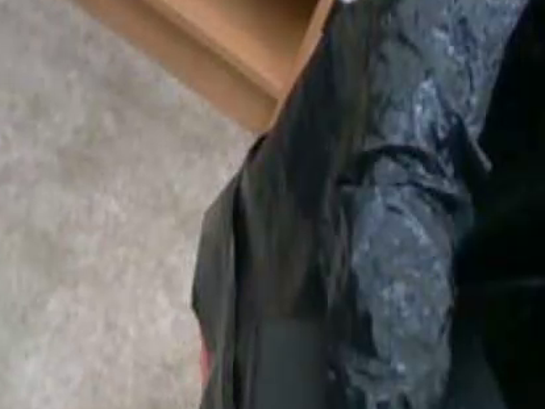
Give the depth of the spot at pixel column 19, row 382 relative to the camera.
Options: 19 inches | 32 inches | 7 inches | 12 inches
19 inches
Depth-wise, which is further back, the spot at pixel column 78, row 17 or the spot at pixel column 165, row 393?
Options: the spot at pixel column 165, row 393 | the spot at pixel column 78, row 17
the spot at pixel column 78, row 17
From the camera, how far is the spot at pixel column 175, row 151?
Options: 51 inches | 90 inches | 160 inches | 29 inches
29 inches
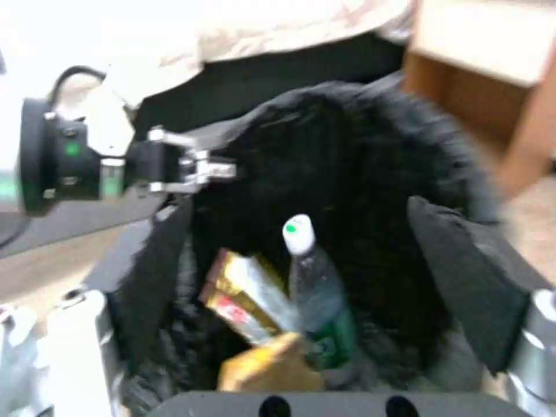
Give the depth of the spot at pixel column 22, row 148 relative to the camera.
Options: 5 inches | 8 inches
8 inches
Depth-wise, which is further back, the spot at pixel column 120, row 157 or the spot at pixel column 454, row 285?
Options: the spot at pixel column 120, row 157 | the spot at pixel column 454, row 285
the spot at pixel column 120, row 157
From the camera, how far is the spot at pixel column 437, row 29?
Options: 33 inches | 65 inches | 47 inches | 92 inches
33 inches
